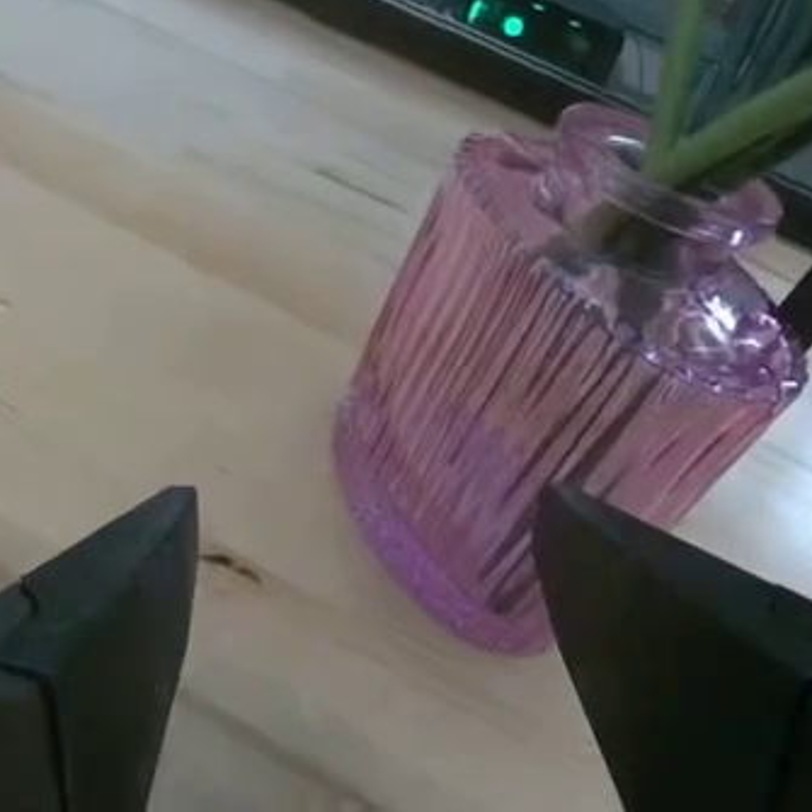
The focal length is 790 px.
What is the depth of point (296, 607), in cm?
13.5
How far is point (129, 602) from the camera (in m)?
0.07
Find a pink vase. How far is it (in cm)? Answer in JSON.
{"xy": [558, 376], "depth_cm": 11.1}
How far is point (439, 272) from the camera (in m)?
0.12
